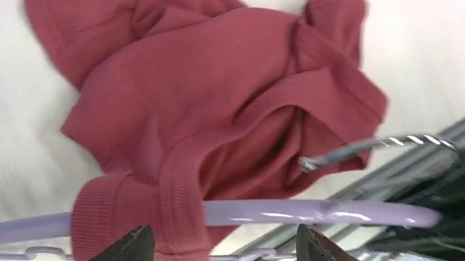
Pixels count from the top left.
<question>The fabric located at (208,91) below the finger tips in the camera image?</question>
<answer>no</answer>
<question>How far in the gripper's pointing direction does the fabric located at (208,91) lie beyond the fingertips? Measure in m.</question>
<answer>0.171m</answer>
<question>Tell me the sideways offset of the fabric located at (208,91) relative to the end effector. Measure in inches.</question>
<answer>left 0.5in</answer>
